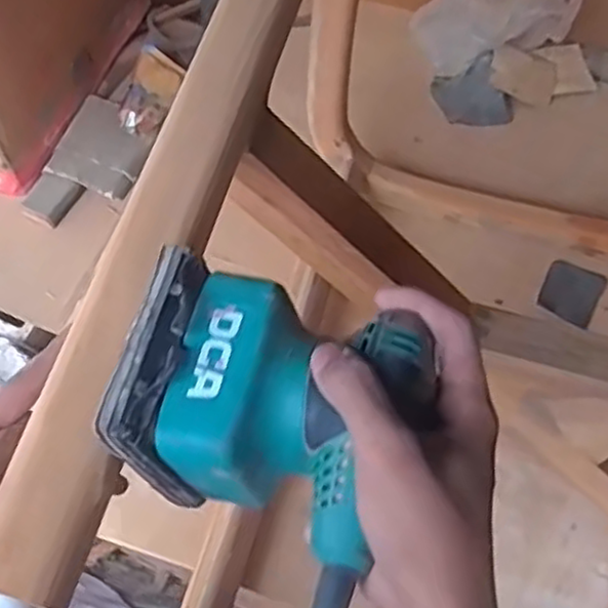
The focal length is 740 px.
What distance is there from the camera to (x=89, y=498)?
0.314 metres

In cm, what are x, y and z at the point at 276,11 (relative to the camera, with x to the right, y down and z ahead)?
(-1.8, -17.8, 47.3)

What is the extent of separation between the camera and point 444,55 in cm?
117.8

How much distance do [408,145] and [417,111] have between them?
62mm

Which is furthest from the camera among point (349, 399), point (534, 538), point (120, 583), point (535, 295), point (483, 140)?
point (120, 583)

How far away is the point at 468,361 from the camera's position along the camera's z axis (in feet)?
1.091

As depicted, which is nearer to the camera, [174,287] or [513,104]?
[174,287]

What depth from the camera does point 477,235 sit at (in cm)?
103.9

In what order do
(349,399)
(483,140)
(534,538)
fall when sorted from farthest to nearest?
(483,140), (534,538), (349,399)

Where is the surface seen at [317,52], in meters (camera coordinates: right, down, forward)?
(0.013, -0.279, 0.861)

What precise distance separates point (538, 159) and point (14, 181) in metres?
0.765

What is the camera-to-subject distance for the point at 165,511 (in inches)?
31.61

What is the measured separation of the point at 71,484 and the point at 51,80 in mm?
857

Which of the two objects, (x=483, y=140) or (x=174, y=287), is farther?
(x=483, y=140)

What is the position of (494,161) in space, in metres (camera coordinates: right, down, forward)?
(0.281, -0.209, 1.153)

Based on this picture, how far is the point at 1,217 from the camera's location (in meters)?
1.022

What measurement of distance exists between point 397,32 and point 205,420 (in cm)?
102.0

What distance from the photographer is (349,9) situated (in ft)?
2.726

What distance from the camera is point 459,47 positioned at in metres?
1.165

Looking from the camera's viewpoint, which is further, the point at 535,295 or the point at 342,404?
the point at 535,295

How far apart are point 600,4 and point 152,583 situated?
122.0 centimetres

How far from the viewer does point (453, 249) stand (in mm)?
1036

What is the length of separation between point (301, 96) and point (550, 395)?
0.507m
